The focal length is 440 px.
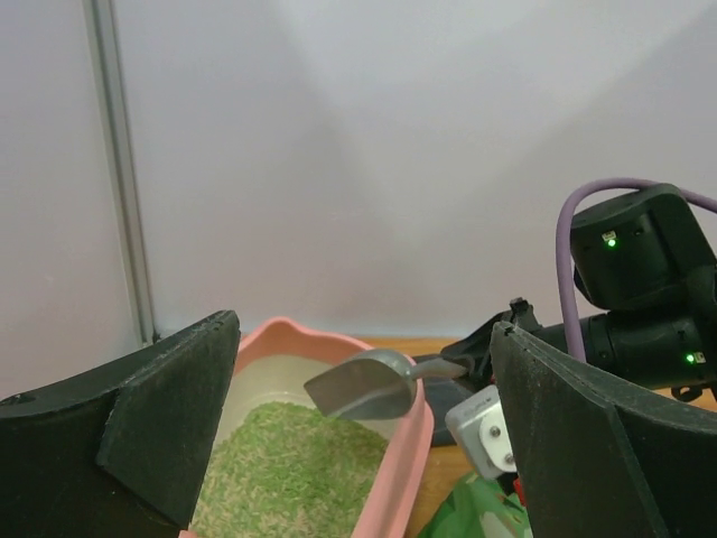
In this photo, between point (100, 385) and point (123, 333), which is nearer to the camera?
point (100, 385)

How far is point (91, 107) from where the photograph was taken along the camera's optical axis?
0.592 metres

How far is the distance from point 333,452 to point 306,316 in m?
0.308

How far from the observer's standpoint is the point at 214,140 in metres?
0.681

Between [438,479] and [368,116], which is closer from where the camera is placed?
[438,479]

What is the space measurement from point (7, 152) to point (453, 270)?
2.193 ft

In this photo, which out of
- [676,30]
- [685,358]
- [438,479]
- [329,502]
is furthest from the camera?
[676,30]

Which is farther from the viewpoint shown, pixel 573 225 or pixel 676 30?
pixel 676 30

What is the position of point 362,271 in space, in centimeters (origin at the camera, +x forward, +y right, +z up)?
(81.1, -0.6, 0.2)

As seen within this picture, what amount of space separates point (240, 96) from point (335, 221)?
0.247 m

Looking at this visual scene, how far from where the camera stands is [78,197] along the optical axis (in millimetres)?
572

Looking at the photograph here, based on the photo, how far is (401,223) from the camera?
776 millimetres

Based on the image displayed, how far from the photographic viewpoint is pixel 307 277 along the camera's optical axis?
2.640 feet

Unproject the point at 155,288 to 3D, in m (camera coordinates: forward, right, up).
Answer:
(0.782, -0.378, -0.028)

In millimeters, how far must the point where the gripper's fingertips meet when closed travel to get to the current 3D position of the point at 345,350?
449

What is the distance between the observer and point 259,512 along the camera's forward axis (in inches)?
19.54

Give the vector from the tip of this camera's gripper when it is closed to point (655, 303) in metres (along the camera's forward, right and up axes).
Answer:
(0.119, 0.181, 0.000)

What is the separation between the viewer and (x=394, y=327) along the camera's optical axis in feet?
2.867

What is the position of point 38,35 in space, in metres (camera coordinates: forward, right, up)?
(0.477, -0.360, 0.262)

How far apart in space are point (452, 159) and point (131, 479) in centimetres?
71.5

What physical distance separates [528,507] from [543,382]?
36mm

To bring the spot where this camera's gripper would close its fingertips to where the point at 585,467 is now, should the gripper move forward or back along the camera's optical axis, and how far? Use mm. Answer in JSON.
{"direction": "back", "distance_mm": 65}

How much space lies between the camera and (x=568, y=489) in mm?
91

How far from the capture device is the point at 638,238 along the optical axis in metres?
0.257

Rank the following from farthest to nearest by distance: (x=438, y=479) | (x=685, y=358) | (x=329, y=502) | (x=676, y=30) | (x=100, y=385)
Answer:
(x=676, y=30)
(x=438, y=479)
(x=329, y=502)
(x=685, y=358)
(x=100, y=385)

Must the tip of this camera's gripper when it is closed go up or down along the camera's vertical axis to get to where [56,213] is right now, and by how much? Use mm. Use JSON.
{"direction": "up", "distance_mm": 91}

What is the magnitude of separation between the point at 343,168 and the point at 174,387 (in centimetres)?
65.2
